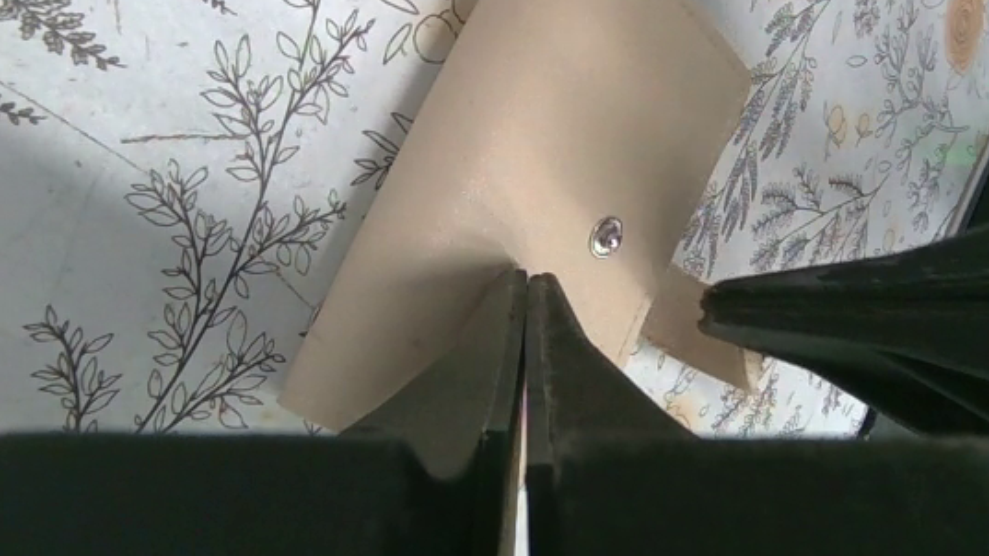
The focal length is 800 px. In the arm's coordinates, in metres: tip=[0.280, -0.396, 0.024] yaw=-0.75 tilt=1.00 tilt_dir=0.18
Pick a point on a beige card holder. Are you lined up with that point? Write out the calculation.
Beige card holder: at (575, 124)
Spot straight below the gripper: (472, 267)
Error right in the image ~ 0.012 m
Error up in the image ~ 0.029 m
Image right, in the arm's axes = (cos(yaw), sin(yaw)) = (cos(-0.75), sin(-0.75)) = (0.732, -0.682)
Image up, in the arm's axes = (-sin(yaw), cos(yaw)) = (0.682, 0.732)
Move = error right * image right + error up * image up = 0.012 * (0.732, -0.682) + 0.029 * (0.682, 0.732) = (0.029, 0.013) m
New position = tip + move = (0.280, -0.396) + (0.029, 0.013) = (0.309, -0.383) m
Length of the move = sqrt(0.029**2 + 0.013**2) = 0.032 m
Lined up (within 0.02 m)? 0.032 >= 0.02, so no
